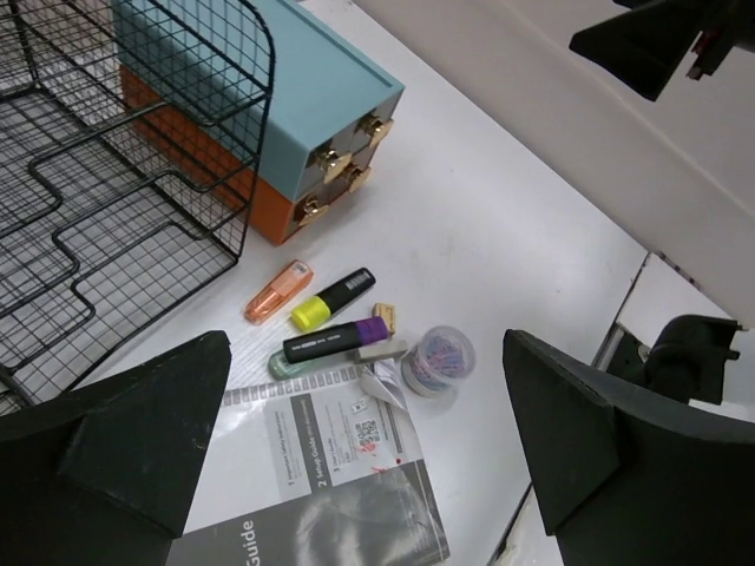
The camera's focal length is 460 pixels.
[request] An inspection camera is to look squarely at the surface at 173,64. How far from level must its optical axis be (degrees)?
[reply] 3°.
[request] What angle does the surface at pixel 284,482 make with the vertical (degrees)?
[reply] 89°.
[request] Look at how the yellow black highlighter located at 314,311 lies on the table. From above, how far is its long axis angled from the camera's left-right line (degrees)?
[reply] 46°.
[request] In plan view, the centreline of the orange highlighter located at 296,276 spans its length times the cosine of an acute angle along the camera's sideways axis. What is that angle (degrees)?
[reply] 55°.
